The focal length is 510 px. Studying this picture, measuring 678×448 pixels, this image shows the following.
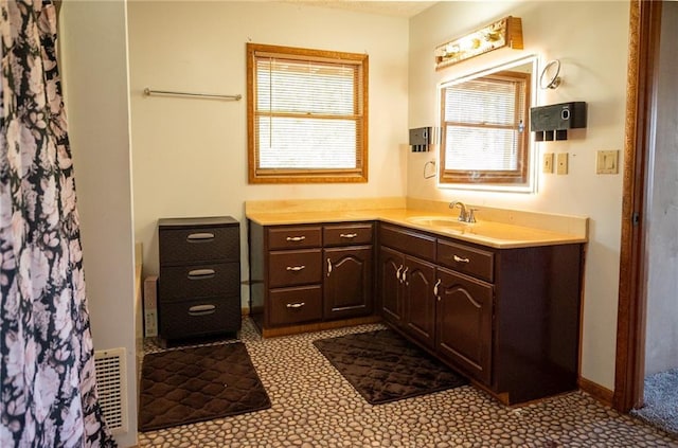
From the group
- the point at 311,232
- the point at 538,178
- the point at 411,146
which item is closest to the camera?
the point at 538,178

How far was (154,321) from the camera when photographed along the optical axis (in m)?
3.36

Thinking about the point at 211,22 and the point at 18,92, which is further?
the point at 211,22

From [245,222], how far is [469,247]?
1855mm

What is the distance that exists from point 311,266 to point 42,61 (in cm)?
215

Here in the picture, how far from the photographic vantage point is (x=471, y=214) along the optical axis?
323 centimetres

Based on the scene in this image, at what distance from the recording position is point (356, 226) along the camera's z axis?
139 inches

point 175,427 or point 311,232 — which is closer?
point 175,427

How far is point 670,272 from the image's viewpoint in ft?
9.07

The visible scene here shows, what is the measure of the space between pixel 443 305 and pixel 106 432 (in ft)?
5.70

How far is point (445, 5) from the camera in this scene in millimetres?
3637

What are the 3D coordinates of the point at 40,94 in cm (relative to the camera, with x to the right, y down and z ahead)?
(-85, -37, 144)

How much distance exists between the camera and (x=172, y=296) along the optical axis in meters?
3.21

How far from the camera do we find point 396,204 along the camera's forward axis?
4.24 m

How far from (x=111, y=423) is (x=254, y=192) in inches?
82.0

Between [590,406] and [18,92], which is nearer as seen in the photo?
[18,92]

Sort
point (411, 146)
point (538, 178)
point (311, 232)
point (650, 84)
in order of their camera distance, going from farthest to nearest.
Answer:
1. point (411, 146)
2. point (311, 232)
3. point (538, 178)
4. point (650, 84)

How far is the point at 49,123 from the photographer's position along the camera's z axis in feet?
5.17

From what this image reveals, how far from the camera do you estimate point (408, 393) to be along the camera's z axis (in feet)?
8.52

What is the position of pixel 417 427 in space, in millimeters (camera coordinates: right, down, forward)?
(355, 914, 2277)

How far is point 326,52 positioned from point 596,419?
2995mm

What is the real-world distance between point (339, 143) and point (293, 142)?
1.24 feet

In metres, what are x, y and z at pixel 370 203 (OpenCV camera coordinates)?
(0.26, -0.17, 4.16)
